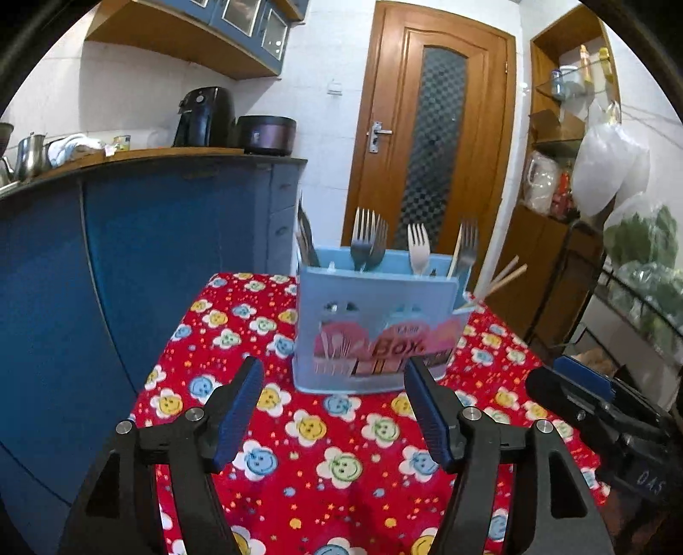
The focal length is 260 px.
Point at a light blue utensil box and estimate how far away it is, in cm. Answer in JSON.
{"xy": [361, 324], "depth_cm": 23.3}
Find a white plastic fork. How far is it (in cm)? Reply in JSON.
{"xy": [418, 239], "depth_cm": 28.1}
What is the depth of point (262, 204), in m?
1.050
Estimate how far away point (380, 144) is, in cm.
124.4
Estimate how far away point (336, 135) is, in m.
1.284
